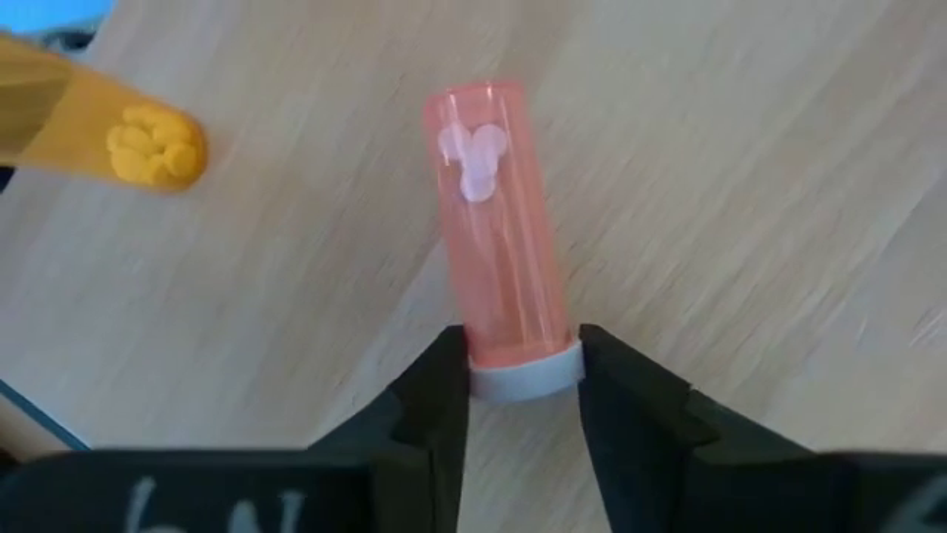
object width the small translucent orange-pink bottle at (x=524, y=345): 2 centimeters
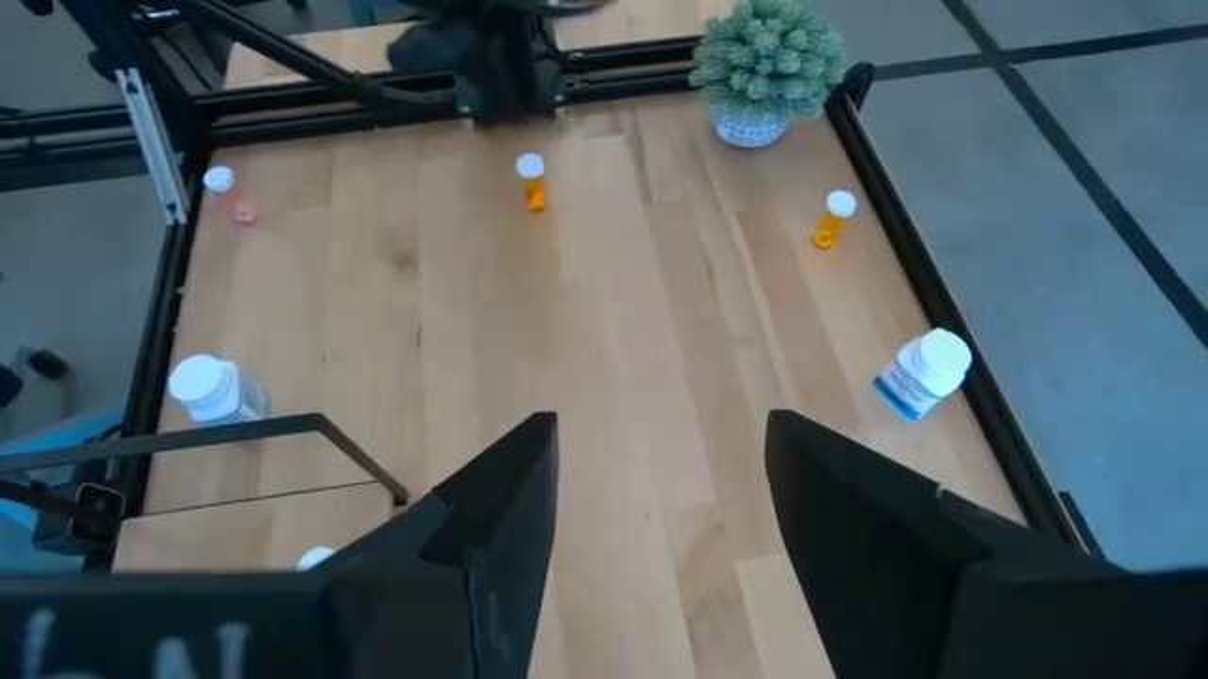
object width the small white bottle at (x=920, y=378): 5 centimeters
